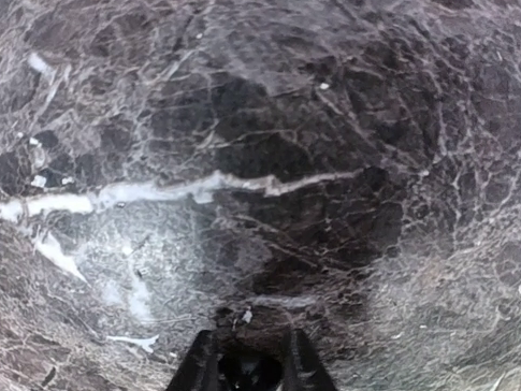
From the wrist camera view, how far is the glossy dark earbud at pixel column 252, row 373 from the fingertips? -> 20 millimeters
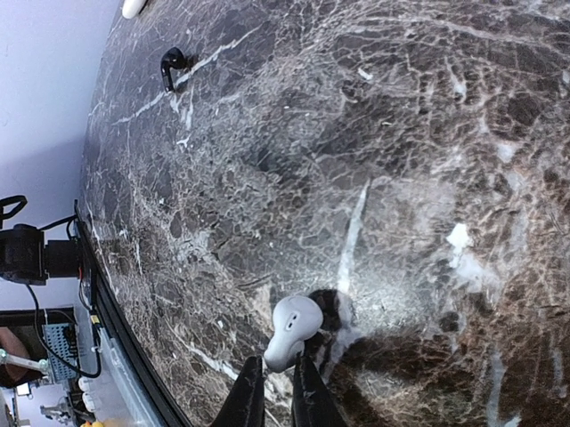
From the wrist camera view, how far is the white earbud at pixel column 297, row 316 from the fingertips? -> 23 millimeters
